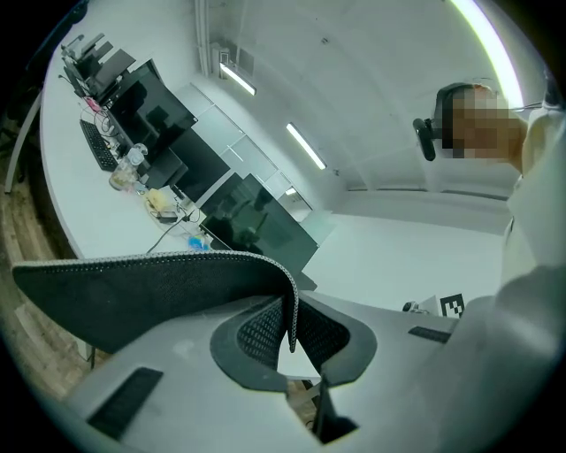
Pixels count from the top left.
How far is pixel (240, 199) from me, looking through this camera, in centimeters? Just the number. 63.3
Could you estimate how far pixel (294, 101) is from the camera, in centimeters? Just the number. 247.0
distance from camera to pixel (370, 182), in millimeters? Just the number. 2869
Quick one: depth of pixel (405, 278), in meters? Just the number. 1.202
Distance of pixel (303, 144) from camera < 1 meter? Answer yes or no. no
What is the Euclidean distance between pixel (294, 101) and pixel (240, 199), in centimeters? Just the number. 337.4
